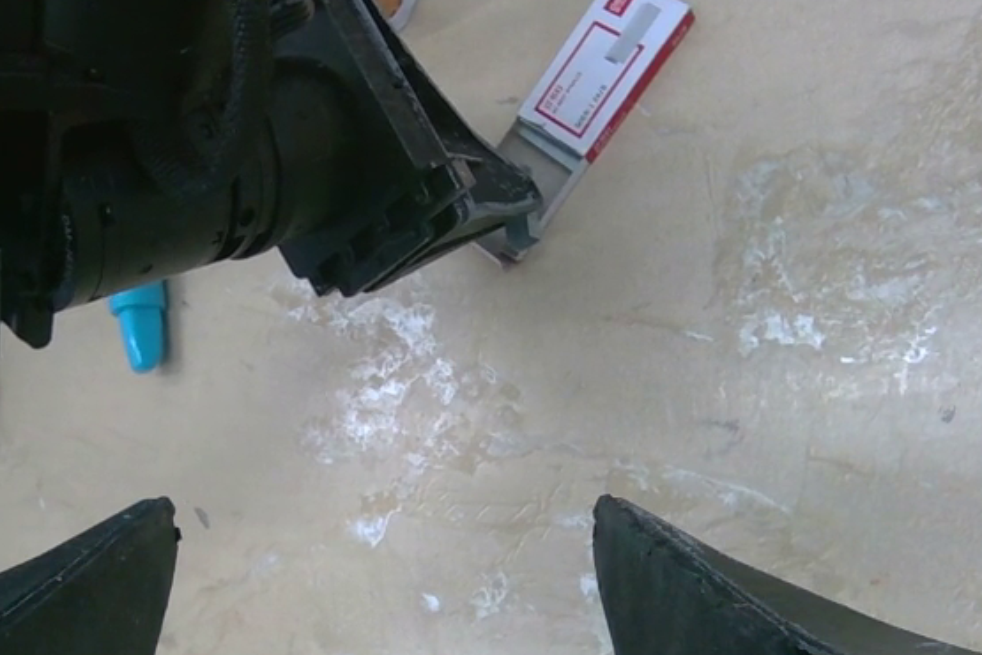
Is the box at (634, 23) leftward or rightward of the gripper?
Right

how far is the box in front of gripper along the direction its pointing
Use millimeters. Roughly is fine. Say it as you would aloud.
Two hundred fifty-one millimetres

